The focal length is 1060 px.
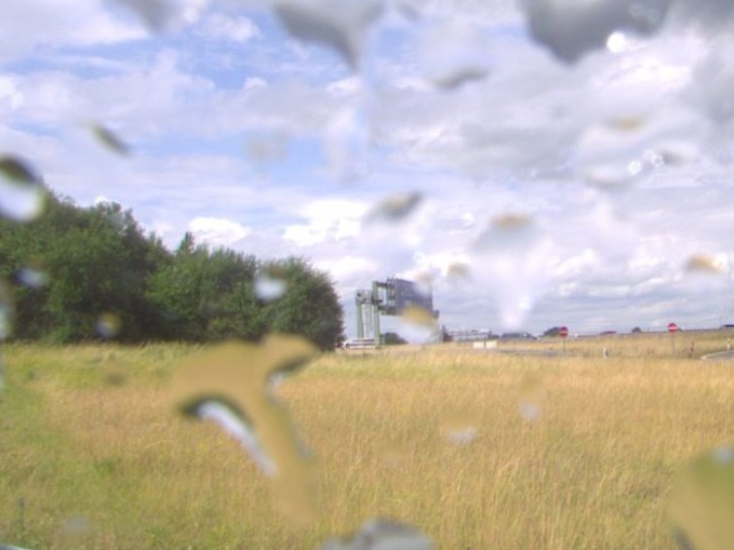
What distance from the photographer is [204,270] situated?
80037 millimetres

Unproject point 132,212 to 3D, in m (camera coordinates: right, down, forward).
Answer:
(-16.55, -4.17, 80.54)

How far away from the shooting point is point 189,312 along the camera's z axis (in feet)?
252

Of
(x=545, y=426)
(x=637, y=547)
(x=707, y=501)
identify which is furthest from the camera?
(x=545, y=426)

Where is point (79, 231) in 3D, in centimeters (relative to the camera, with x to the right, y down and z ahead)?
(-1813, -253, 7233)

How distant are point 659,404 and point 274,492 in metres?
12.4

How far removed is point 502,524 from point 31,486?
5644mm

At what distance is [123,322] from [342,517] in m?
65.9

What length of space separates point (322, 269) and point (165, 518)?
234 ft

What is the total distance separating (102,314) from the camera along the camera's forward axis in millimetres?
75003

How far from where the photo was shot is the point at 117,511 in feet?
34.7

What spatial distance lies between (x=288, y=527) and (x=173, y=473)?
3.62 m

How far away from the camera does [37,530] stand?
938cm

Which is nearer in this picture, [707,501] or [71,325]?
[707,501]

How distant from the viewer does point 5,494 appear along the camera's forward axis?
1195cm

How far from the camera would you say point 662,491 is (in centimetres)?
1227

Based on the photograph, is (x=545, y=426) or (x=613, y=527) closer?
(x=613, y=527)

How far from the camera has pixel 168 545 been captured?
343 inches

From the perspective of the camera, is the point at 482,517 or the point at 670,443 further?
the point at 670,443

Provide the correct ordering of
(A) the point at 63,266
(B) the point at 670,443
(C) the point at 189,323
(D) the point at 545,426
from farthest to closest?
(C) the point at 189,323
(A) the point at 63,266
(D) the point at 545,426
(B) the point at 670,443

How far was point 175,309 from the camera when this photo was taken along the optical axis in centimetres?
7558

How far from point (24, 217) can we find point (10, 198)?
828 cm

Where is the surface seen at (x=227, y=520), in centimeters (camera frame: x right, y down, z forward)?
(-121, 210, 956)
